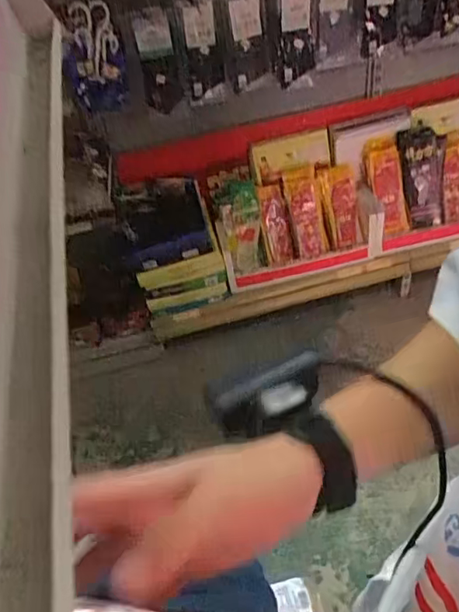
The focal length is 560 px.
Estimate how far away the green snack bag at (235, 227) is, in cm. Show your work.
Edge pixels: (232, 179), (249, 273)
Actual size ≈ 30.5 cm
Size in pixels = √((249 - 232)² + (273 - 179)²) = 96 px
Depth = focal length · actual size / size in pixels = 560 · 30.5 / 96 = 177.9 cm
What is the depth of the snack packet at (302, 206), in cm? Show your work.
Edge pixels: (296, 166), (314, 259)
Actual size ≈ 30.6 cm
Size in pixels = √((314 - 296)² + (259 - 166)²) = 95 px
Depth = focal length · actual size / size in pixels = 560 · 30.6 / 95 = 180.4 cm
